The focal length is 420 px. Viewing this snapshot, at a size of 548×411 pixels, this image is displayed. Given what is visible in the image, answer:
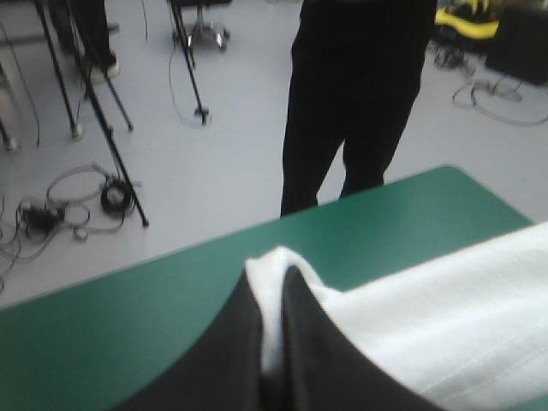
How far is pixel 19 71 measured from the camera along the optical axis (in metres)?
3.226

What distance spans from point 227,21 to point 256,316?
14.427ft

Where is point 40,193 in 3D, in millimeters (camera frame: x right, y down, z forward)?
(-1174, 49, 2178)

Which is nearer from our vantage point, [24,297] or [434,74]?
[24,297]

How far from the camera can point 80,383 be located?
23.78 inches

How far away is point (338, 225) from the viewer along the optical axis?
855 millimetres

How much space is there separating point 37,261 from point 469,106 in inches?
112.43

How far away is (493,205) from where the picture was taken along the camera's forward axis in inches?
36.01

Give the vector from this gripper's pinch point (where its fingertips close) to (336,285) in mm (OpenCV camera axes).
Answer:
(113, 145, 619)

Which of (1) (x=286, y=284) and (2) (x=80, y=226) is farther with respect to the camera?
(2) (x=80, y=226)

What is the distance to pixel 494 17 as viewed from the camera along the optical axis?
12.327 ft

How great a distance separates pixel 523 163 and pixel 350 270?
2.231 m

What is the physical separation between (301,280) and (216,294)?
0.646 metres

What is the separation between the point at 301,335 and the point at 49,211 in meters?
2.180

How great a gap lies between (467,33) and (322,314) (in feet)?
13.719

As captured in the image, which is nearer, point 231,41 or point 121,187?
point 121,187

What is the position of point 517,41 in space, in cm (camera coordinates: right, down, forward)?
(190.3, -110.5, 330.4)

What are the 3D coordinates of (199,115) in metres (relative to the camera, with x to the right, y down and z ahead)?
(-0.476, -0.459, 2.801)

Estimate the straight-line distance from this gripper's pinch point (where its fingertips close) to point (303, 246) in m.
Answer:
0.698

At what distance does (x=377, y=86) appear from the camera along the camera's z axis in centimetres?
112.5

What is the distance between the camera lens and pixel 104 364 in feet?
2.054

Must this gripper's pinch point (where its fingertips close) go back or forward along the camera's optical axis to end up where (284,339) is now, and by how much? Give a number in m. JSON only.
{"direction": "back", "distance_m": 0.031}

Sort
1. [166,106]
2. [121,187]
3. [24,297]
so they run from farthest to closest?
[166,106] → [121,187] → [24,297]

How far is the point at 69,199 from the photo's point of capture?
2154 mm

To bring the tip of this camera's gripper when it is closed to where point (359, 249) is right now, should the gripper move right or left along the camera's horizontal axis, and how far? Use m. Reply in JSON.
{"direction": "right", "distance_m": 0.166}

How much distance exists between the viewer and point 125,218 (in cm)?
204.7

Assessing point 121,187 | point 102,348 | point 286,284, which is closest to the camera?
point 286,284
